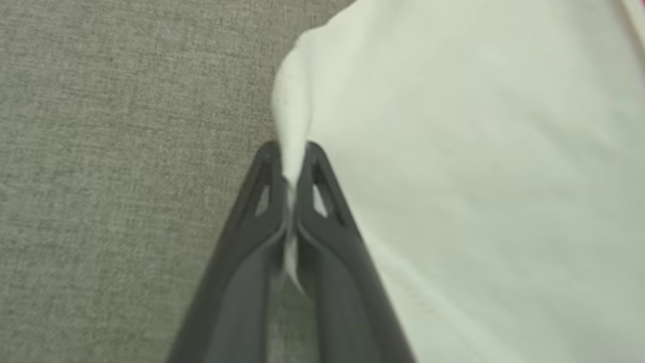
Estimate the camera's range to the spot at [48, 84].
About 12.1 cm

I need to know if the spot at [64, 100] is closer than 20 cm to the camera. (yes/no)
Yes

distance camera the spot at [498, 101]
About 11.8 cm

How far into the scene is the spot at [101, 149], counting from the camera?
About 11.8 cm

